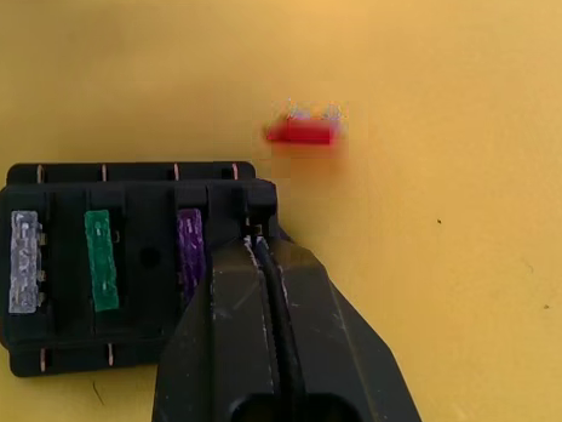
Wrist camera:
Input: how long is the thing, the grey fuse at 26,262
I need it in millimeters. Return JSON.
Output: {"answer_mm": 24}
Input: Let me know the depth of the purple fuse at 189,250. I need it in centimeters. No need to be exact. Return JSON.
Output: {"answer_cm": 12}
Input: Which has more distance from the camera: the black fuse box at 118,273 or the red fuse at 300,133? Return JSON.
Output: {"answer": "red fuse"}
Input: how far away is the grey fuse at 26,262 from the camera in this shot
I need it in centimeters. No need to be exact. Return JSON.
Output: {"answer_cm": 11}
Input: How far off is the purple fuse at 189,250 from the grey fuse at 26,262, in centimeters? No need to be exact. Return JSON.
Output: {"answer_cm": 4}
